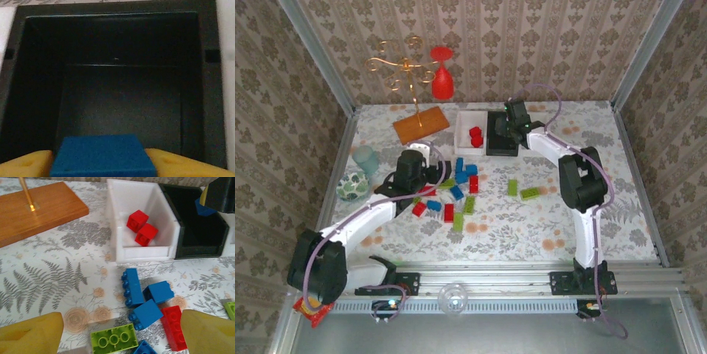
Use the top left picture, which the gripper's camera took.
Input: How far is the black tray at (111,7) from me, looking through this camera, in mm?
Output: 138 millimetres
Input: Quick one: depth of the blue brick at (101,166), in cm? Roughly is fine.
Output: 7 centimetres
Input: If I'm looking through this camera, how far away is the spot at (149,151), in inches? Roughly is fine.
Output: 4 inches
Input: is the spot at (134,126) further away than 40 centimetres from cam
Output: no
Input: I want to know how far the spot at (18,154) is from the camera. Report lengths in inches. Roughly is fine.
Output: 5 inches
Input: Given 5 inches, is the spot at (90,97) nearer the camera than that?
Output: no
